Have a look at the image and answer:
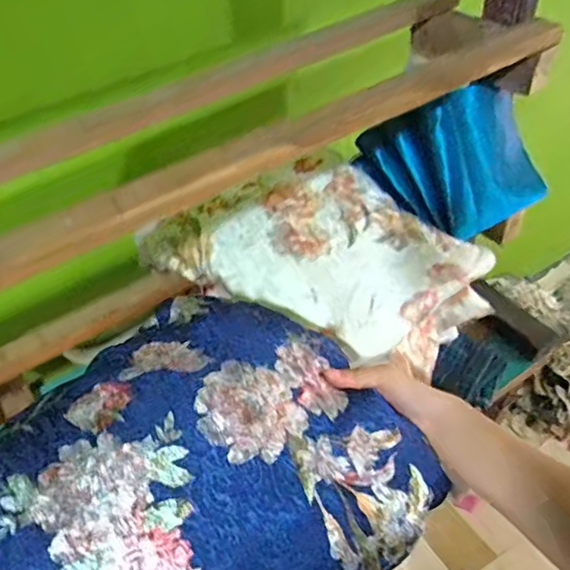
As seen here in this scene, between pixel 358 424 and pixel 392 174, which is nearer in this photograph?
pixel 358 424

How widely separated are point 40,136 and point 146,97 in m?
0.192

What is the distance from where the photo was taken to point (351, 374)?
1.565 feet

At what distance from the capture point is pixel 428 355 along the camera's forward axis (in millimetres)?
635

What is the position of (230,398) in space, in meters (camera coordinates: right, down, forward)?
(-0.041, 0.086, 0.410)

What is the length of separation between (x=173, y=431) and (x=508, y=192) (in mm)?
571

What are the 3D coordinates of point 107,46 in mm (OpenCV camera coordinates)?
(-268, -351, 850)

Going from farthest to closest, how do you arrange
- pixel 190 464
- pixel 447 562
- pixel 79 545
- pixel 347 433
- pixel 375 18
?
1. pixel 447 562
2. pixel 375 18
3. pixel 347 433
4. pixel 190 464
5. pixel 79 545

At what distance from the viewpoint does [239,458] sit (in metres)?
0.389

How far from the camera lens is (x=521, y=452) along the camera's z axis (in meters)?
0.444

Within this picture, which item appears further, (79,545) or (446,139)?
(446,139)

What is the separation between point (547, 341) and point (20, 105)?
92.6 centimetres

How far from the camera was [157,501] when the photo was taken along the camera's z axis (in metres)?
0.364

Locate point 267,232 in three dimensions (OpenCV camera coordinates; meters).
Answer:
(-0.023, -0.060, 0.675)

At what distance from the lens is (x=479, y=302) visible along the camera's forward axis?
2.219 feet

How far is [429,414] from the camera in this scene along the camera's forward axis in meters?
0.478

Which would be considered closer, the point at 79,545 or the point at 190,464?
the point at 79,545

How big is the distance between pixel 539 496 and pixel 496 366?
494mm

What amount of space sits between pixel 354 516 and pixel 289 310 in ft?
0.876

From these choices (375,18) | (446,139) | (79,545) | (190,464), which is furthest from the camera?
(375,18)

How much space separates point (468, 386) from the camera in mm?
865

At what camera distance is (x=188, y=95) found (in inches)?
35.56

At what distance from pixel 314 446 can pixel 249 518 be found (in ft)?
0.236
